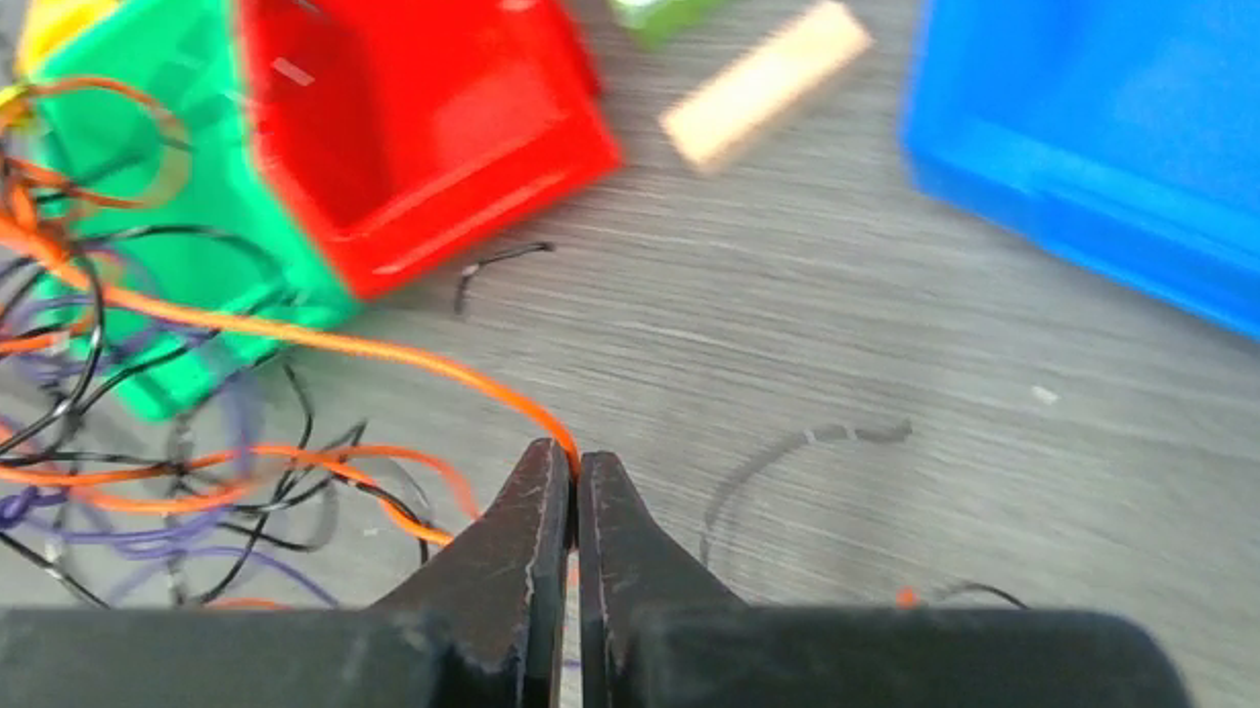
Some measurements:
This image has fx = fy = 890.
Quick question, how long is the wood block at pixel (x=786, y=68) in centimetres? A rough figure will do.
About 8 cm.
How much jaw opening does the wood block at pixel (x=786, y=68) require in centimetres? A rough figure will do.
About 3 cm.
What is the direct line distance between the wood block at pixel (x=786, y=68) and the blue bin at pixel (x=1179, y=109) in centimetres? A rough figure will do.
About 12 cm.
